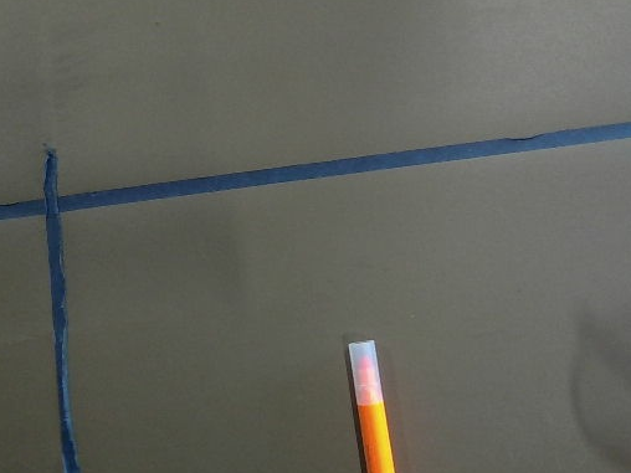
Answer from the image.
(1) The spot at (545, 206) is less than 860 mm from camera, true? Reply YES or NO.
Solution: YES
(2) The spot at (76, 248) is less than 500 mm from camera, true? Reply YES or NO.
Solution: YES
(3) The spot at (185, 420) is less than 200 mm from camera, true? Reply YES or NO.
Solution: NO
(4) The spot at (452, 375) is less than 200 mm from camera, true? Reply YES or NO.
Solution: NO
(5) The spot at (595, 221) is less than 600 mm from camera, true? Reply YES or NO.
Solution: YES
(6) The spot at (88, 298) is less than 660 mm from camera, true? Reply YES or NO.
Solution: YES
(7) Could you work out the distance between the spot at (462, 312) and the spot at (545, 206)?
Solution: 85 mm
